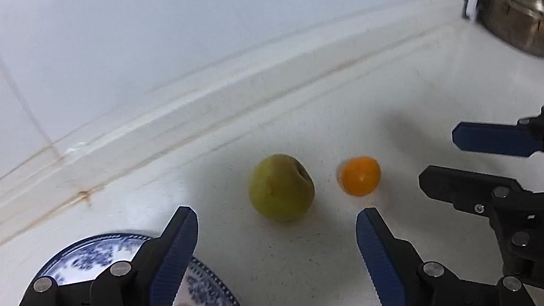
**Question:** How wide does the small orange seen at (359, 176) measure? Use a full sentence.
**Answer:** From the image, the width of the small orange seen at (359, 176) is estimated at 3.7 centimetres.

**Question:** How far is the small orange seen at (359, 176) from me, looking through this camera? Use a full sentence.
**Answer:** From where the picture was taken, the small orange seen at (359, 176) is about 21.7 centimetres away.

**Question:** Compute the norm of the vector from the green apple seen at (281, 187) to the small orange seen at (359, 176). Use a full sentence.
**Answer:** The distance from the green apple seen at (281, 187) to the small orange seen at (359, 176) is 6.4 centimetres.

